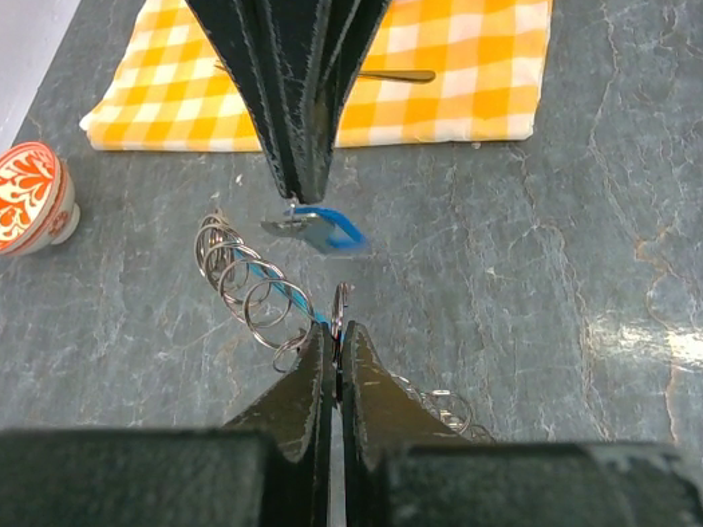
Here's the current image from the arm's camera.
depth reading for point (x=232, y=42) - 124 mm
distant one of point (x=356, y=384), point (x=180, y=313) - point (x=180, y=313)
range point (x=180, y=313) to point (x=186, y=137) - 168 mm
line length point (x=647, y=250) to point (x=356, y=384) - 274 mm
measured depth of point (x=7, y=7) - 623 mm
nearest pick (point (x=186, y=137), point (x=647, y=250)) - point (x=647, y=250)
